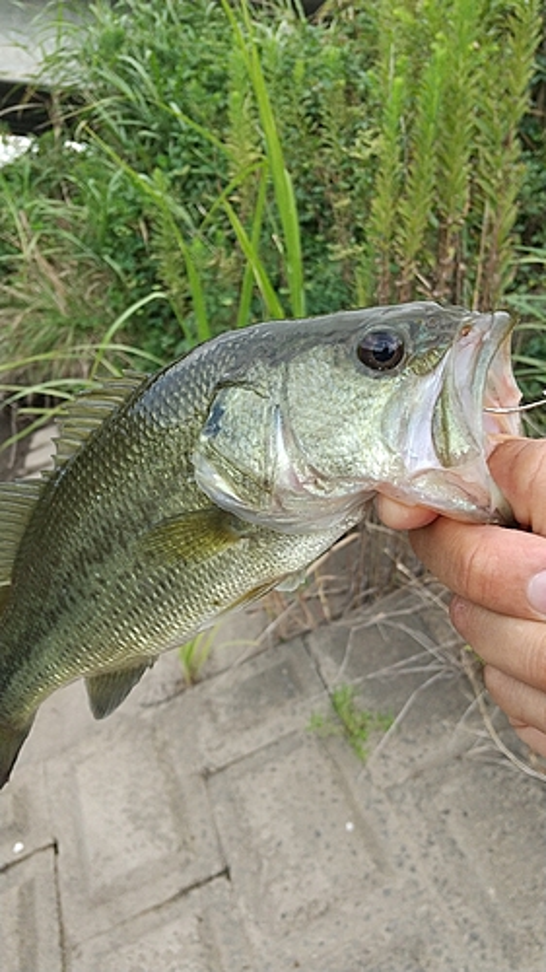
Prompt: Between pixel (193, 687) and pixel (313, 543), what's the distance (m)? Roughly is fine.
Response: 0.7

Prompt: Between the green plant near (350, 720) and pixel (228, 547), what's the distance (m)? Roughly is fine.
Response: 0.6

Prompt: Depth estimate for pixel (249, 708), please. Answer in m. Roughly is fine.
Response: 1.4

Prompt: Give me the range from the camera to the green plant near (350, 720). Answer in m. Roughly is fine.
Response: 1.3

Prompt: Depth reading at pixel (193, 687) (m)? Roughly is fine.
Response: 1.4

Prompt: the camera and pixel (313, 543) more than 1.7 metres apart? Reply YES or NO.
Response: NO.

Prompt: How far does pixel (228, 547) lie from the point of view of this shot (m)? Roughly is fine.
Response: 0.8

